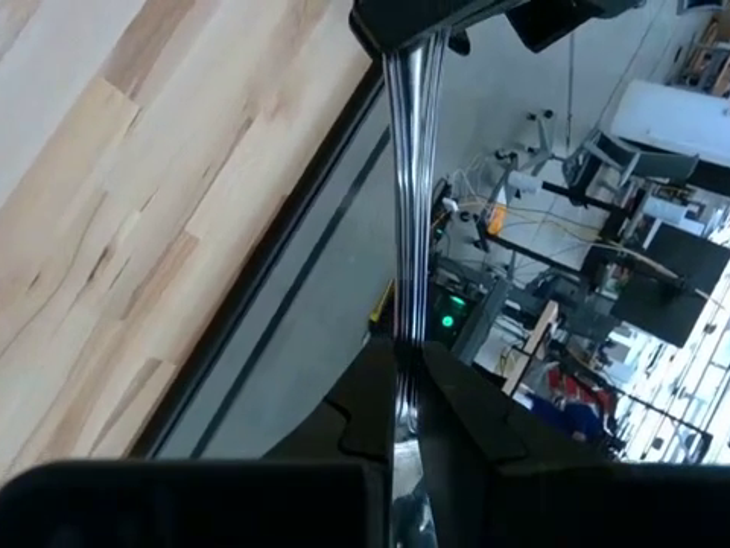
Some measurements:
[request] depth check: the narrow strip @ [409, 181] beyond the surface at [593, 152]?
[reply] No
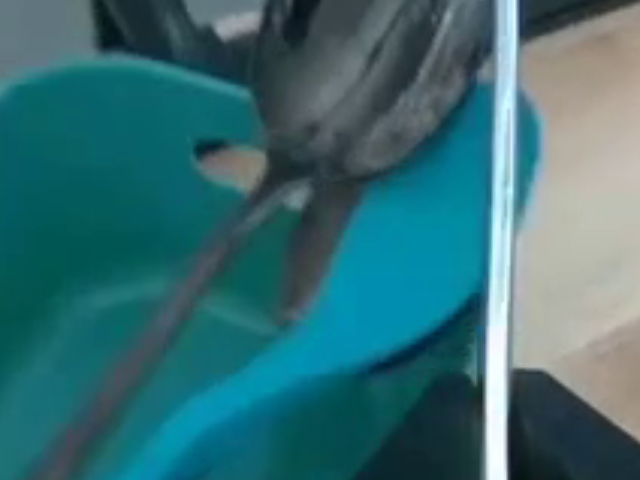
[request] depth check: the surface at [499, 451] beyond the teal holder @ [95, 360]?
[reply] No
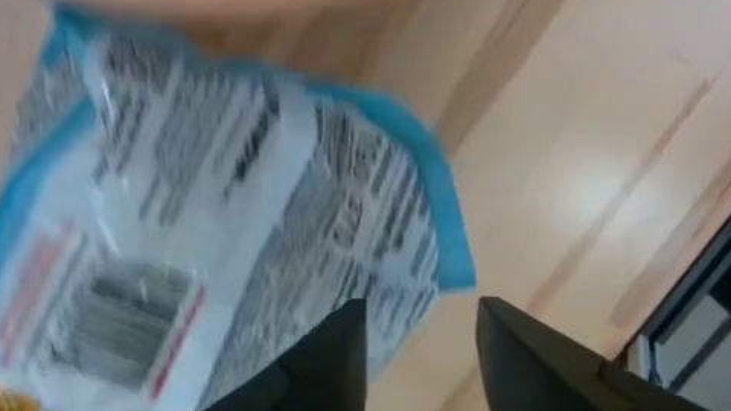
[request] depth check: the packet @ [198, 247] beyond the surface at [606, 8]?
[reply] No
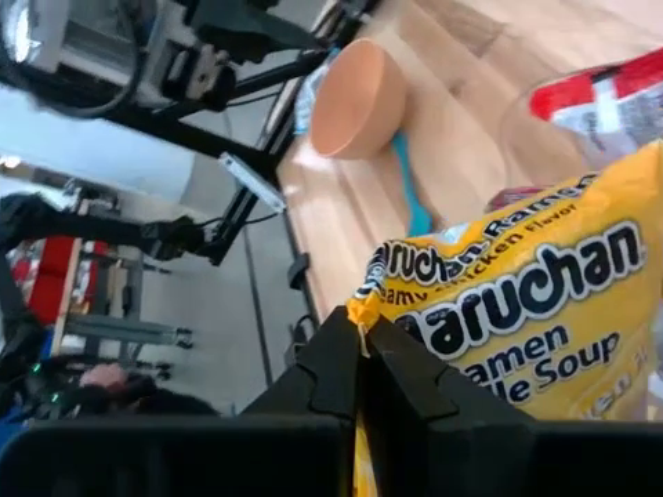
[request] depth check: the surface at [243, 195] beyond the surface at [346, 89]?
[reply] Yes
